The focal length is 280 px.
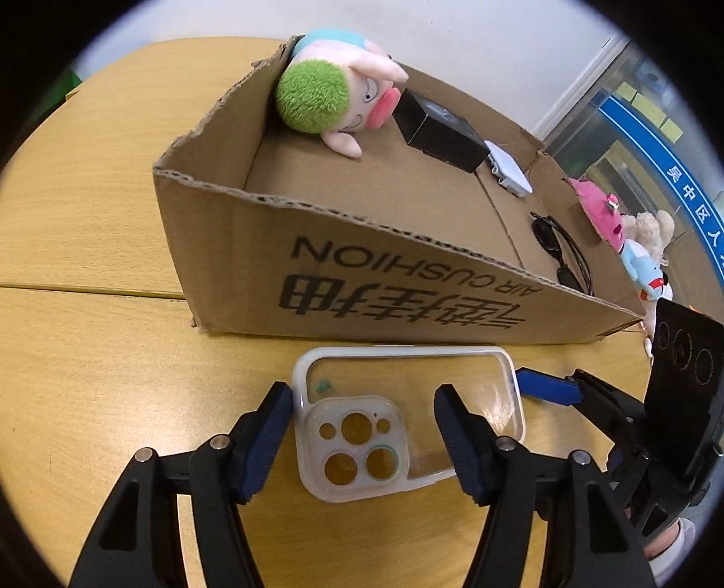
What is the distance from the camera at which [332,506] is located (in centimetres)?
10.6

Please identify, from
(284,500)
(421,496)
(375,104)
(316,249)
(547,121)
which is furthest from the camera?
(547,121)

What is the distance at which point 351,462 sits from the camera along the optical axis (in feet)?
0.376

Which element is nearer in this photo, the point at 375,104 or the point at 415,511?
the point at 415,511

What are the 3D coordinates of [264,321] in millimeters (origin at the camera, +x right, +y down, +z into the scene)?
(-40, 4, 108)

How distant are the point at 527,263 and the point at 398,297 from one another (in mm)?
227

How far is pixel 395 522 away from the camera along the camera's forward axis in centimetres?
11.2

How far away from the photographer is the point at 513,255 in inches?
9.76

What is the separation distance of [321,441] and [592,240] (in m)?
0.428

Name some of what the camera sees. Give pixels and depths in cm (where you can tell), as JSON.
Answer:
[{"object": "clear white-rimmed phone case", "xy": [403, 416]}, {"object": "shallow brown cardboard box", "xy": [362, 281], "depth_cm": 8.3}, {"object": "green-haired pink pig plush", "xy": [335, 95], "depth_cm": 15.3}, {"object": "wooden table", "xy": [91, 385]}]

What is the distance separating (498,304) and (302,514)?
12.8 centimetres

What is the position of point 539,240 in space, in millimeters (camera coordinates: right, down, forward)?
(221, -91, 291)

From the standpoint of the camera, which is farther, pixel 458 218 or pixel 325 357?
pixel 458 218

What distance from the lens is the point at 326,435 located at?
0.114 meters

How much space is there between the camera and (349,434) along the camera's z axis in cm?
11.8

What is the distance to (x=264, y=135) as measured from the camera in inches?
7.22

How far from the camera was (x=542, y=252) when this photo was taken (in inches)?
11.26

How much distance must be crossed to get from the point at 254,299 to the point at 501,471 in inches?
3.78
